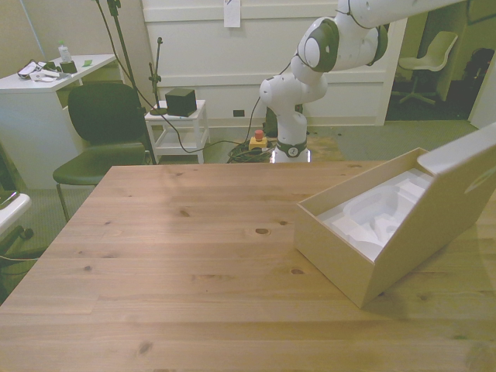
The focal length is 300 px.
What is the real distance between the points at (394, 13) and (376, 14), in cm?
3.7
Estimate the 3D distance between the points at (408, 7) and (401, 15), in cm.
2.2
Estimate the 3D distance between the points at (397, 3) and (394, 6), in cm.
0.8
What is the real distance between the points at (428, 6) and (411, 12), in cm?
2.8
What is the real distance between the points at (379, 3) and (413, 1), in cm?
6.0
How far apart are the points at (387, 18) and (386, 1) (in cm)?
4.3
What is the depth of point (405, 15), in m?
0.602
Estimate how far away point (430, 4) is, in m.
0.574
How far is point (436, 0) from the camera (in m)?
0.568
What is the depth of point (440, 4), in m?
0.573
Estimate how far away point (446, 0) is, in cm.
56.5
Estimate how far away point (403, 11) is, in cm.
58.8
